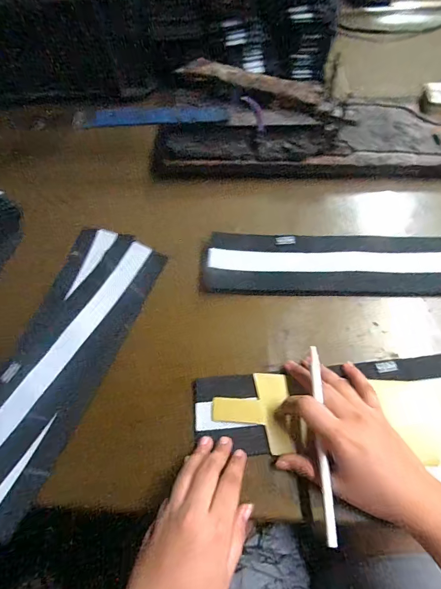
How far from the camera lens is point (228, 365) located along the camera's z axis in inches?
16.02

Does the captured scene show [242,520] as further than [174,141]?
No

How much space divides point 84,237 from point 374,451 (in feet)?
1.35

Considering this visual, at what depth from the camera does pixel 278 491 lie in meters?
0.32

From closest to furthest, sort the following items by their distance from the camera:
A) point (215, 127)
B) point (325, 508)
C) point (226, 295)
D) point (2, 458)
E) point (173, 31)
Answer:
1. point (325, 508)
2. point (2, 458)
3. point (226, 295)
4. point (215, 127)
5. point (173, 31)

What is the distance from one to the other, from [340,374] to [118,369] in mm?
243

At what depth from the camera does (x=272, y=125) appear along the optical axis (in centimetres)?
48.0

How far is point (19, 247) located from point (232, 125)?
0.34 m

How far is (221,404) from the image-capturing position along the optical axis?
0.36m

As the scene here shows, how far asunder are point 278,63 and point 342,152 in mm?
228

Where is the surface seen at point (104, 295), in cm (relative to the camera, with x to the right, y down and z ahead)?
(-14.0, 0.1, 42.4)

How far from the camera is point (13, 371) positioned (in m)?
0.38

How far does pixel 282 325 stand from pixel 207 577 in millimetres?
242

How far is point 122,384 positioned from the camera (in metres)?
0.40

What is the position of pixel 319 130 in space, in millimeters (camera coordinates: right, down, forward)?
(134, -222, 477)

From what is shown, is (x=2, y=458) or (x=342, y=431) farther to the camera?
(x=2, y=458)

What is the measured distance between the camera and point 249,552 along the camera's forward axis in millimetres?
398

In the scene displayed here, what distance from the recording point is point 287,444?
1.102ft

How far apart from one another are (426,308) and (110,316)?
0.36 m

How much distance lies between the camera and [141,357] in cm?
40.8

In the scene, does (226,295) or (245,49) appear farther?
(245,49)

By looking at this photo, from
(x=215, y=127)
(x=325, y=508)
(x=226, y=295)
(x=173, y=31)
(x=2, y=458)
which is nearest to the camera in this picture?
(x=325, y=508)

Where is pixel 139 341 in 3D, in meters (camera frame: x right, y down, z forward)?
(-0.094, 0.054, 0.410)
